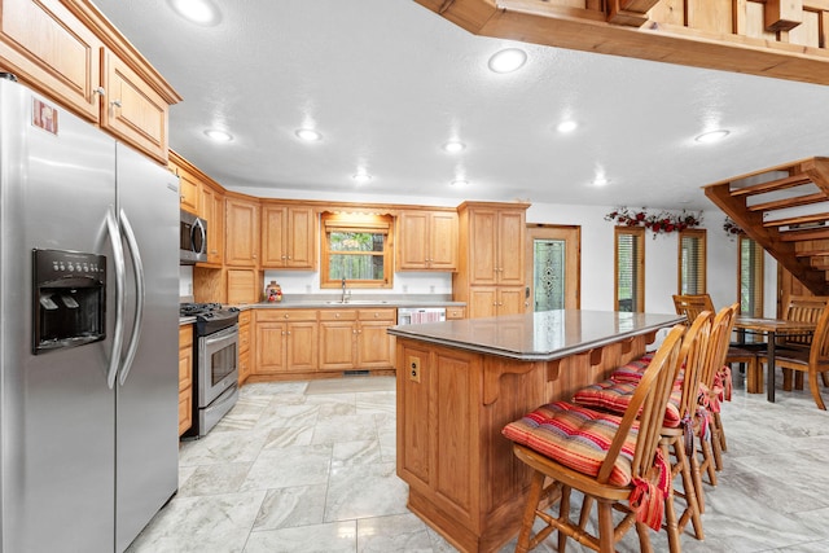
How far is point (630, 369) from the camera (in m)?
1.862
